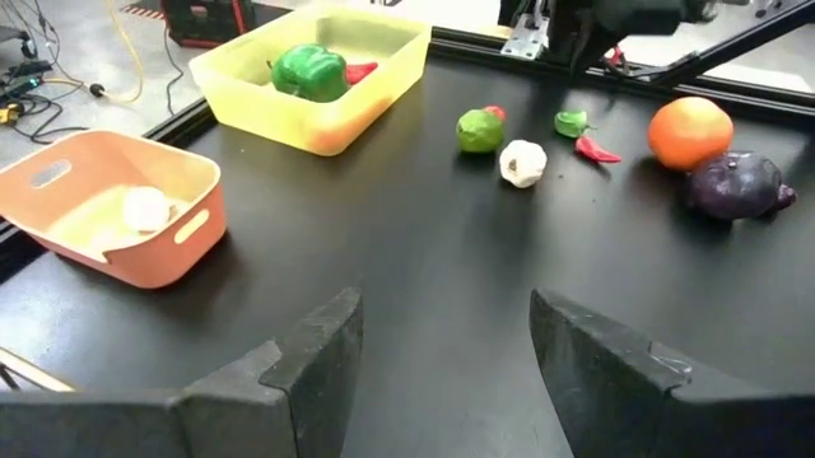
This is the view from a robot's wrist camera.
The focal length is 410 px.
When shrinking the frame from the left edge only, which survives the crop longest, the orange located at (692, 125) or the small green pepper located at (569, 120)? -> the orange
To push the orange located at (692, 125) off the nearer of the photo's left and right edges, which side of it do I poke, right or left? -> left
